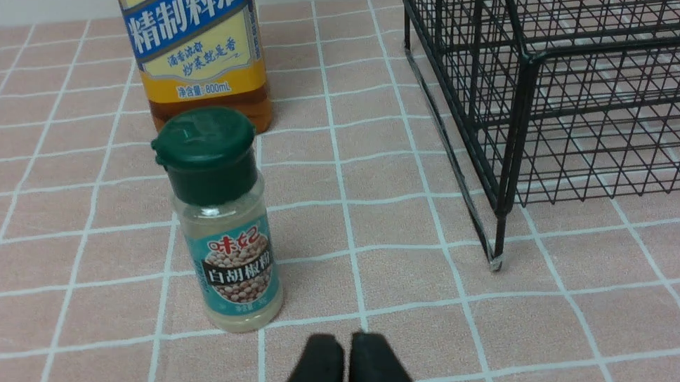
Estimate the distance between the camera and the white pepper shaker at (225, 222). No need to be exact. Around 25 centimeters.
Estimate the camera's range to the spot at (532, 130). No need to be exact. Around 41 centimeters.
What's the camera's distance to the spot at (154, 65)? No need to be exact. Around 37 centimeters.
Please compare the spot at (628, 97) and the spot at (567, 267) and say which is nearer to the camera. The spot at (567, 267).
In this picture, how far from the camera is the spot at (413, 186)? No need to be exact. Around 37 centimeters.
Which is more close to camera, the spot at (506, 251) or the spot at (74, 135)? The spot at (506, 251).
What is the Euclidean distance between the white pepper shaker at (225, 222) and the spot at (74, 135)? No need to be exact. Around 22 centimeters.
